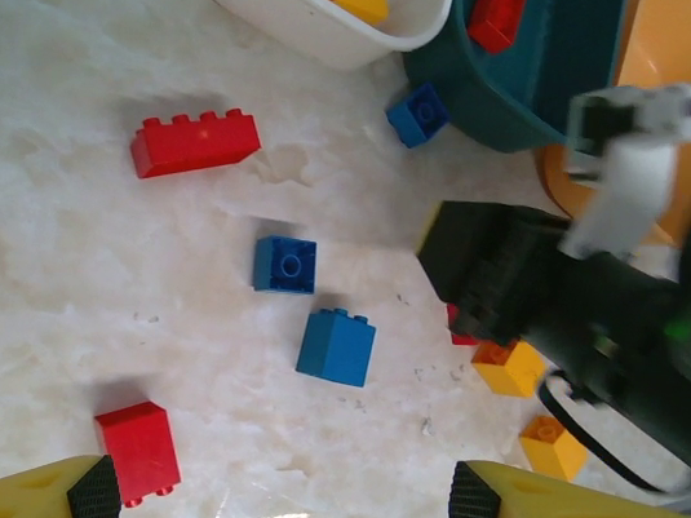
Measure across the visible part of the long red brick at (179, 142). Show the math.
True span ~ 7.0 cm
Endpoints: (130, 151), (258, 130)
Span in the image = sqrt((258 - 130)**2 + (151 - 130)**2) = 130 px
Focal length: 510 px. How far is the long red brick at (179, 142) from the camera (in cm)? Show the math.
Distance from the camera = focal length * true span / span in the image = 510 * 7.0 / 130 = 27.5 cm
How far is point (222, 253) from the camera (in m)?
0.304
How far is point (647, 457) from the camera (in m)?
0.513
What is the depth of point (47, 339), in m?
0.257
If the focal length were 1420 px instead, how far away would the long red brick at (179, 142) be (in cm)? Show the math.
Distance from the camera = focal length * true span / span in the image = 1420 * 7.0 / 130 = 76.5 cm
